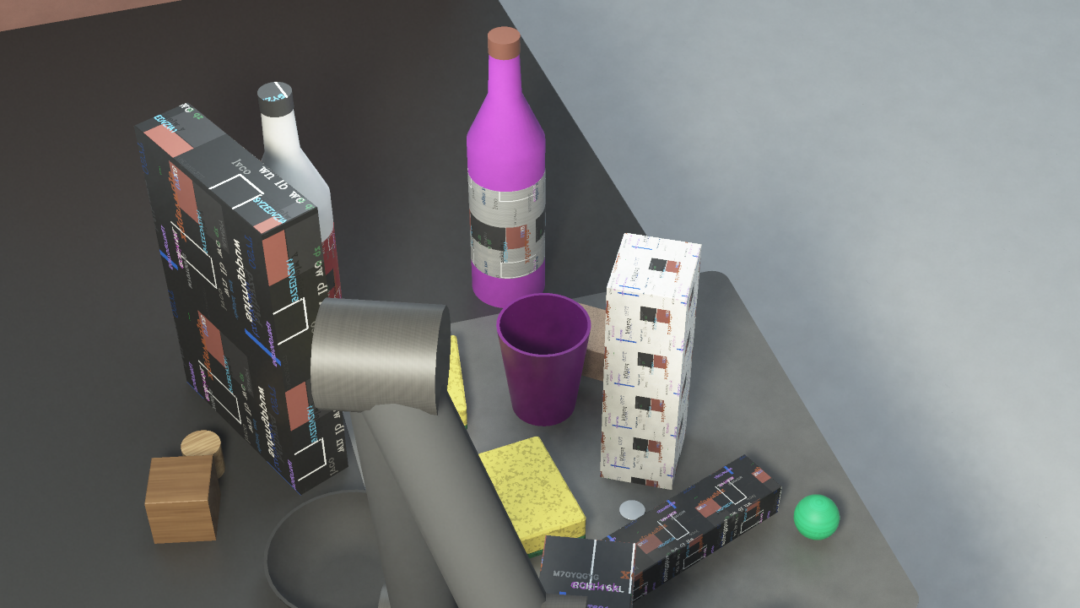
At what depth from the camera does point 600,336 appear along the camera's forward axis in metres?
1.542

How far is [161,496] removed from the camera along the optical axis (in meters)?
1.370

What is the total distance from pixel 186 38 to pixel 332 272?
64.2 cm

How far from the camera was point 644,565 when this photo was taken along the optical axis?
4.379 ft

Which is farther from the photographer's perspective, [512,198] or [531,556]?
[512,198]

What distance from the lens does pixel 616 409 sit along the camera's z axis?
139.3 cm

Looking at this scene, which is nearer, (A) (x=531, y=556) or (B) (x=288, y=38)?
(A) (x=531, y=556)

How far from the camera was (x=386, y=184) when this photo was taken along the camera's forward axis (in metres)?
1.787

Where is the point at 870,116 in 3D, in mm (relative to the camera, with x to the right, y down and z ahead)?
(617, -351, 2979)

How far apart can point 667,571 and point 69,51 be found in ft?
3.563

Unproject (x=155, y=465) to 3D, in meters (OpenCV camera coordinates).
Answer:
(-0.337, 0.142, 1.397)

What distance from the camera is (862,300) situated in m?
2.592

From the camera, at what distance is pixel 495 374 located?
1.557 m

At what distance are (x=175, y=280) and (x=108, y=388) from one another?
0.553ft

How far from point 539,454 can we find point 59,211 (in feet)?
2.159

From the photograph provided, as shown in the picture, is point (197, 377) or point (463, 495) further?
point (197, 377)

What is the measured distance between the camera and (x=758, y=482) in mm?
1404
